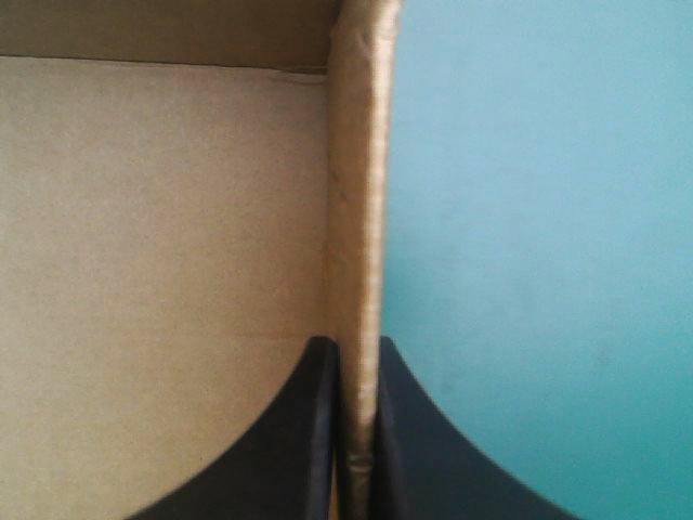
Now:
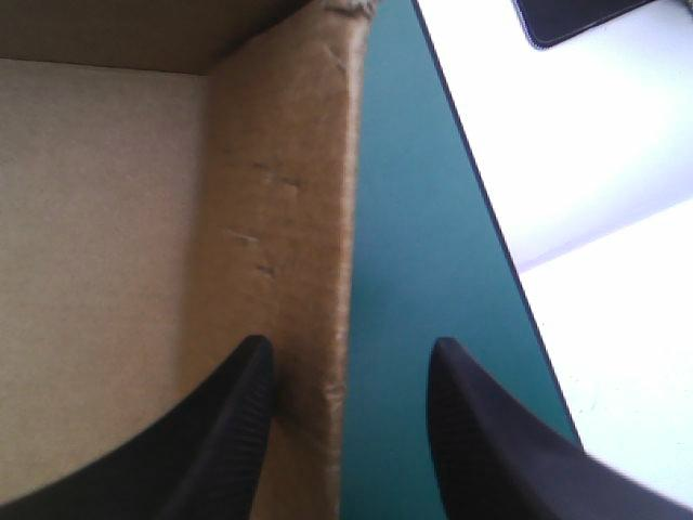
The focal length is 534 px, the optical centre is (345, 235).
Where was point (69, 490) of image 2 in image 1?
on the gripper
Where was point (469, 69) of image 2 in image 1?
out of view
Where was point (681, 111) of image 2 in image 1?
out of view
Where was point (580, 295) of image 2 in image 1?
out of view
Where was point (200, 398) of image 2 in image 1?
on the gripper
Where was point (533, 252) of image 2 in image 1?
out of view
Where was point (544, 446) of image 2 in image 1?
on the gripper
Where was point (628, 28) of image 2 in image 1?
out of view
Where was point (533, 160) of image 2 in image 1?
out of view
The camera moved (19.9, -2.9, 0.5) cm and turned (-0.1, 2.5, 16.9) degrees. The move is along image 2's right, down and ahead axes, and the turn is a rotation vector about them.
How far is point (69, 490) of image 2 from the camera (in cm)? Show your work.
In image 1: it moves with the camera, so can't triangulate
Estimated depth ≈ 6.4 cm
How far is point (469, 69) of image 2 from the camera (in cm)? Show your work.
In image 1: out of view, so can't triangulate
Estimated depth ≈ 35.0 cm
